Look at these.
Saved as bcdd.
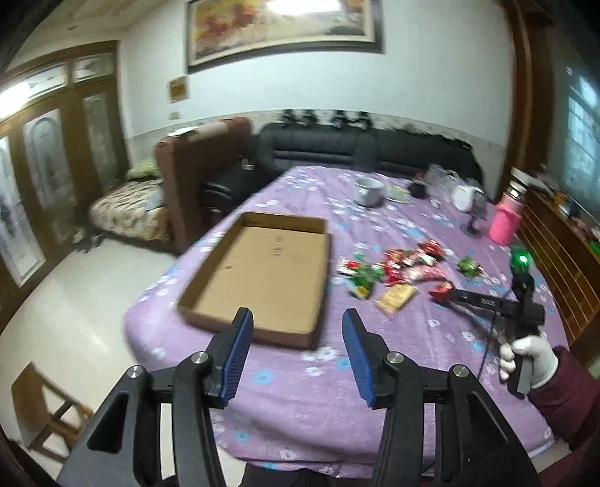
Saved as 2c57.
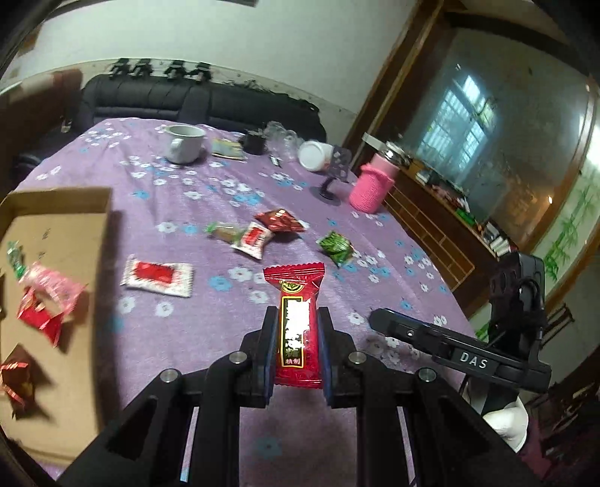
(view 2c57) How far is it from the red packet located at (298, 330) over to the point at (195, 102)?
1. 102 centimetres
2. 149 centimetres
2
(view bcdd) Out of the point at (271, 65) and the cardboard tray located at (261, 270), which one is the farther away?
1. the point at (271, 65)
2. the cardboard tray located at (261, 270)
1
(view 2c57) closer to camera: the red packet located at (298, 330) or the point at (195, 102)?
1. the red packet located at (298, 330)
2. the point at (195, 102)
1
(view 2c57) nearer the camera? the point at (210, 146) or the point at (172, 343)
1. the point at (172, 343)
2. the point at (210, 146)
1
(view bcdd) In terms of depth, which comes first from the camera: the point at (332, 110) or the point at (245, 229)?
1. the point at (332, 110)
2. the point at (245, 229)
2
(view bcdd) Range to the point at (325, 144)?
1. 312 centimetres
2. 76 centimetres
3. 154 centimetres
3
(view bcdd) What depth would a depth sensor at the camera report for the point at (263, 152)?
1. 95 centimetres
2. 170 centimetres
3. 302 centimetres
2
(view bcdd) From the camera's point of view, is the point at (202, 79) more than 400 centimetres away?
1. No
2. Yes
1
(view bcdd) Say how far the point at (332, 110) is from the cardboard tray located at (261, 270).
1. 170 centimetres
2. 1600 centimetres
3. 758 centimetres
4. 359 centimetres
1
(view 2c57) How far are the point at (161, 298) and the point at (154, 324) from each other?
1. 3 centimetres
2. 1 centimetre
1
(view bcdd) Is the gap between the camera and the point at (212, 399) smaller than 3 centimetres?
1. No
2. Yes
1
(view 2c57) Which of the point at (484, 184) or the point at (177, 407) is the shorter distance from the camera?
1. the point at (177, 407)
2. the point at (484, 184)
1
